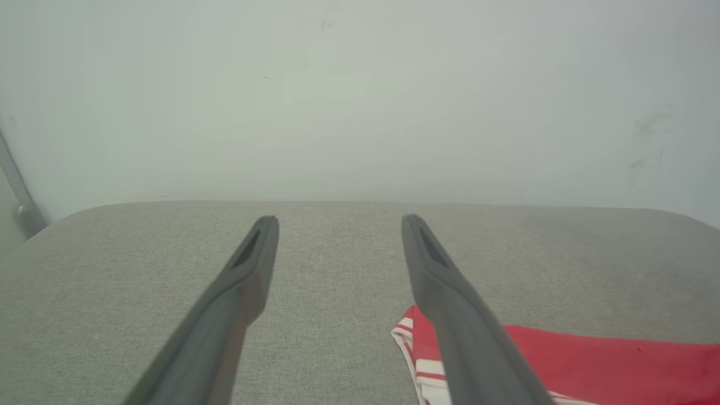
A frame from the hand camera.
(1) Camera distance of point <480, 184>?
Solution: 72.9 cm.
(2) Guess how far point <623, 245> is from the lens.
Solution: 42.6 cm.
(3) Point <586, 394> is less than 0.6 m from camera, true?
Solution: Yep.
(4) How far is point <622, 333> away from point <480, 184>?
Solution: 46.8 cm.
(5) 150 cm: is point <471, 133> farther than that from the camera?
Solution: Nope.
